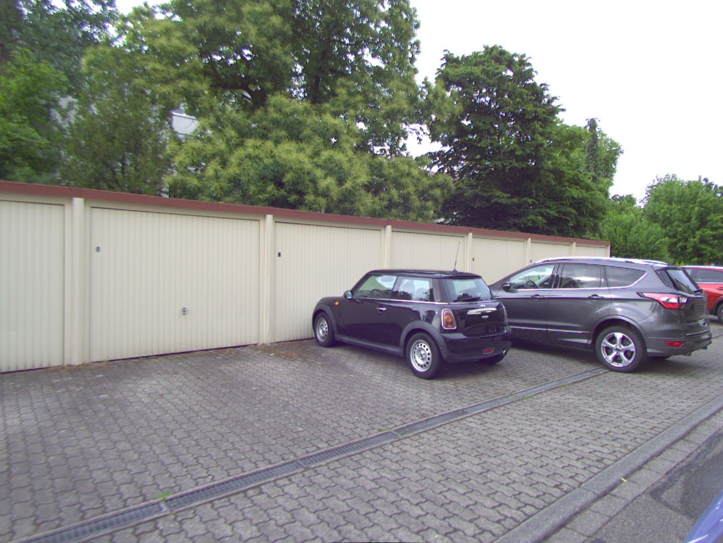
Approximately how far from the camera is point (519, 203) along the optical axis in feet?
64.8

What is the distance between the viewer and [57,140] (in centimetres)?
1142

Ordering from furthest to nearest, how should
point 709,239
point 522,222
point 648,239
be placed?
point 709,239, point 648,239, point 522,222

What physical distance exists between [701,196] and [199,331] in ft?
154

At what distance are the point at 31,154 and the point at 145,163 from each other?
2675 millimetres

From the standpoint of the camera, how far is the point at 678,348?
20.2 ft

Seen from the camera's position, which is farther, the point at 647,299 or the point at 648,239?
the point at 648,239

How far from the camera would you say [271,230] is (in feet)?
26.8

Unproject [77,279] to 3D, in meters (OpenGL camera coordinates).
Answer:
(-3.93, -0.10, -6.37)

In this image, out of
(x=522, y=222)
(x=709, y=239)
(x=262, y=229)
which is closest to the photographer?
(x=262, y=229)

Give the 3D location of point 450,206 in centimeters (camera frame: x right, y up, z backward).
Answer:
(462, 324, -2316)

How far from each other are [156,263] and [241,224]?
1.52 m

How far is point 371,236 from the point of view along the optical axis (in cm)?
971

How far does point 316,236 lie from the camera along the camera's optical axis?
8.86 meters

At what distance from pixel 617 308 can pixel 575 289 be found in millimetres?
717

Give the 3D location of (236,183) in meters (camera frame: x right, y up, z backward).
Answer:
(-3.50, 2.38, -12.67)

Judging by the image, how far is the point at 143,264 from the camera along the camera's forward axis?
693 cm

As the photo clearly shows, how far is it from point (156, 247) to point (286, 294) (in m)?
2.37

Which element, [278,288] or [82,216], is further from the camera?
[278,288]

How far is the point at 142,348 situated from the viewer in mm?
6947

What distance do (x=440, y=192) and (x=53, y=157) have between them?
1162cm

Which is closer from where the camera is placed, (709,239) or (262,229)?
(262,229)

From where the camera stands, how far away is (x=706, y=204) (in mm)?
40255
